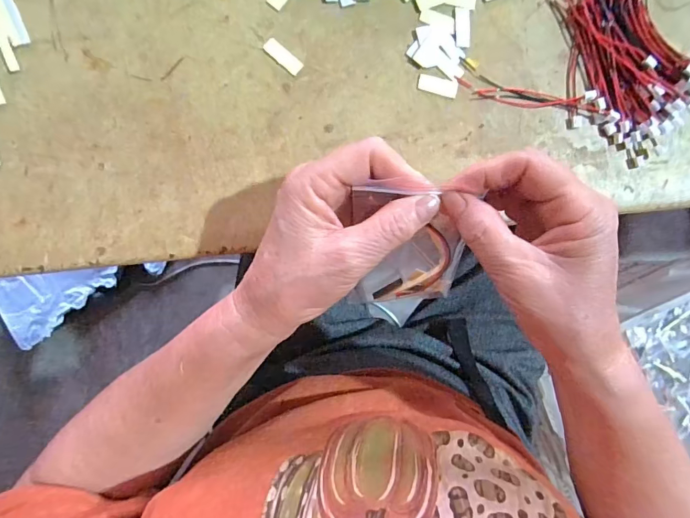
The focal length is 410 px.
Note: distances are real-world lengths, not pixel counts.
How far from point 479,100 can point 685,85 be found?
0.494 ft

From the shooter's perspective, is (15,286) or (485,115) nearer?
(485,115)

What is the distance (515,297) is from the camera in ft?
0.647

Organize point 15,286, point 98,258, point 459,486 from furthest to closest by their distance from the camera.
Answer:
point 15,286 > point 98,258 > point 459,486

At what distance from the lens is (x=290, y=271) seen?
21.1cm

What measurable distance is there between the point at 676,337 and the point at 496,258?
0.776 meters

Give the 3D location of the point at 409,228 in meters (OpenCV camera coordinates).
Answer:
(0.034, -0.016, 0.211)

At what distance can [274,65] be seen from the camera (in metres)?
0.283

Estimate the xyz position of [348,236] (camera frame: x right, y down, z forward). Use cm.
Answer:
(0.2, -1.1, 20.7)

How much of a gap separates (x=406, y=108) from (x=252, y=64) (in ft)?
0.360

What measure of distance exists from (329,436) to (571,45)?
33.2 cm

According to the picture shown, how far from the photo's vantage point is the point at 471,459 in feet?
0.931

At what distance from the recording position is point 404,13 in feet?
0.943

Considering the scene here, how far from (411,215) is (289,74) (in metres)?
0.146

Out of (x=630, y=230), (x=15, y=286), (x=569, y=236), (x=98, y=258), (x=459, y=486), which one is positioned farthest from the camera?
(x=630, y=230)

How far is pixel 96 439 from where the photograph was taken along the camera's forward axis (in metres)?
0.273

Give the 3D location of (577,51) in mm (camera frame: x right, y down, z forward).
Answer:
(174, -155, 294)

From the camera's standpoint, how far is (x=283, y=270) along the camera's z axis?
8.35 inches

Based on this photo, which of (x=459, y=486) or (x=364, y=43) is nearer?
(x=459, y=486)

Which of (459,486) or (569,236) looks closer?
(569,236)

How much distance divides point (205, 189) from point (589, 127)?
0.283 m

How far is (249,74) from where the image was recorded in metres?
0.284

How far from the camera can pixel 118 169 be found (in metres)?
0.279
